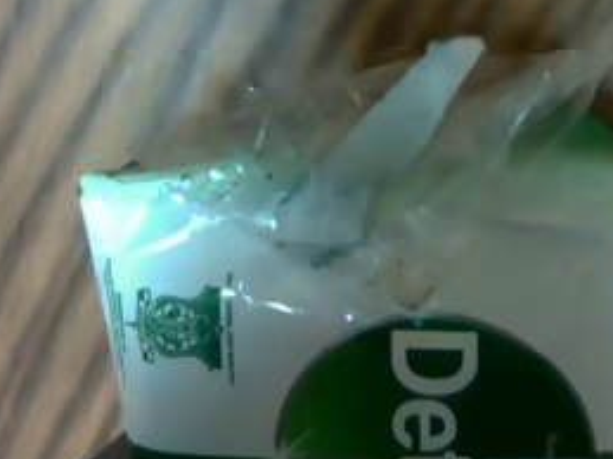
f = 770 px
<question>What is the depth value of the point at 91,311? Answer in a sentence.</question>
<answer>The point at 91,311 appears at a camera distance of 11 centimeters.</answer>
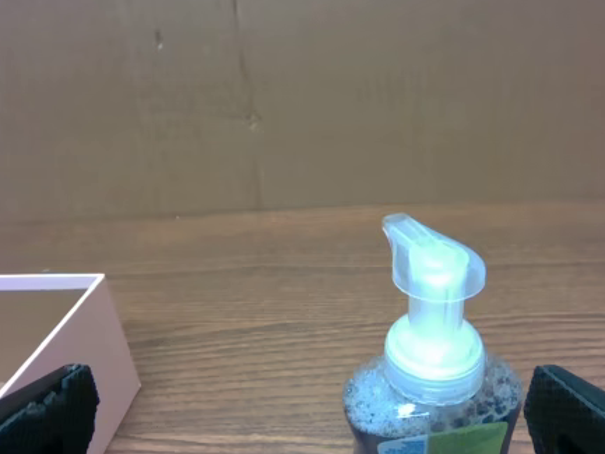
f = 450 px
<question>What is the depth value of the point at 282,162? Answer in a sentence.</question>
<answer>The point at 282,162 appears at a camera distance of 60 centimeters.</answer>
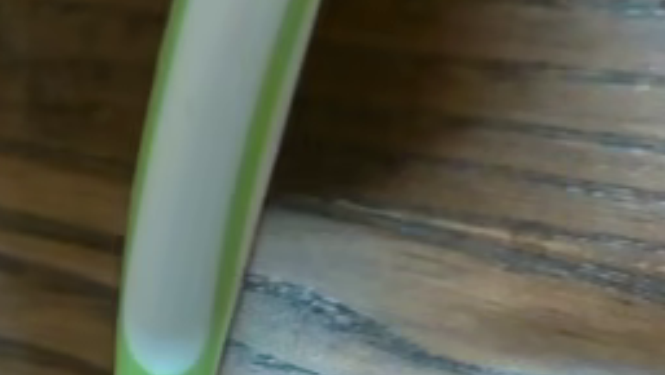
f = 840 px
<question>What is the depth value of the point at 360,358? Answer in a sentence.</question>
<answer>The point at 360,358 appears at a camera distance of 8 centimeters.</answer>
